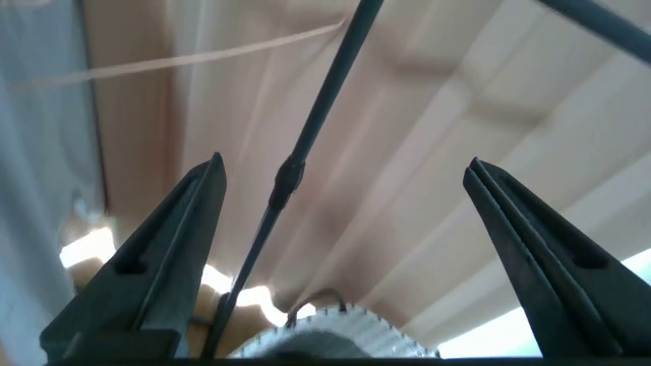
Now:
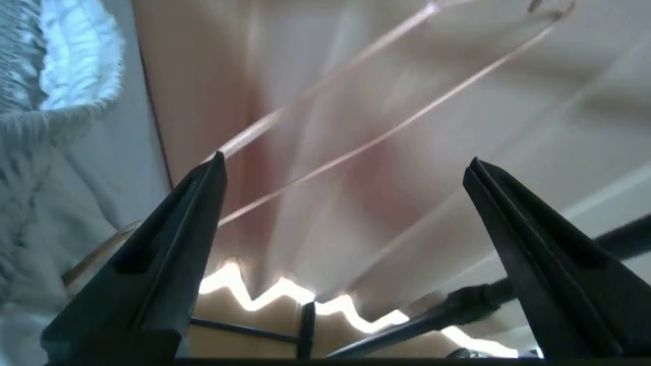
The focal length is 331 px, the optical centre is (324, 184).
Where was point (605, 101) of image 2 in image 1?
[423, 67]
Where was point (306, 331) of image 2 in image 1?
[220, 317]
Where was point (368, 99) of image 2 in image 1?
[251, 55]
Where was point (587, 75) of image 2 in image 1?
[404, 44]
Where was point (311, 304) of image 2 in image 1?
[232, 294]
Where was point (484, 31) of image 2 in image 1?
out of view
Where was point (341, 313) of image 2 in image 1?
[257, 306]
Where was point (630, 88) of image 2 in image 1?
[436, 58]
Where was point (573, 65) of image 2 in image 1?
[391, 34]
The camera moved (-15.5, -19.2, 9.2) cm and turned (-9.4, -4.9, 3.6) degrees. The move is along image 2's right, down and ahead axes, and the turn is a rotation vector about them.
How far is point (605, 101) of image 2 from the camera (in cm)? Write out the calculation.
Same point in image 1: (423, 67)
Lens distortion: small
With the camera's turn undone = (423, 67) rotated by (9.4, 4.9, -3.6) degrees = (454, -11)
Shift in x = 454 - 605 = -151 px
Pixels from centre = 454 - 324 = 130 px
Depth = (focal length * move right - pixels from centre * move ahead) / shift = (331 * (-15.5) - 130 * 9.2) / (-151) = (-5130.5 - 1196) / (-151) = -6326.5 / (-151) = 41.9 cm
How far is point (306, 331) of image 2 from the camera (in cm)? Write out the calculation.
Same point in image 1: (220, 317)
Lens distortion: small
With the camera's turn undone = (220, 317) rotated by (9.4, 4.9, -3.6) degrees = (261, 260)
Shift in y = 260 - 331 = -71 px
Pixels from centre = 260 - 184 = 76 px
Depth = (focal length * move down - pixels from centre * move ahead) / shift = (331 * (-19.2) - 76 * 9.2) / (-71) = (-6355.2 - 699.2) / (-71) = -7054.4 / (-71) = 99.4 cm
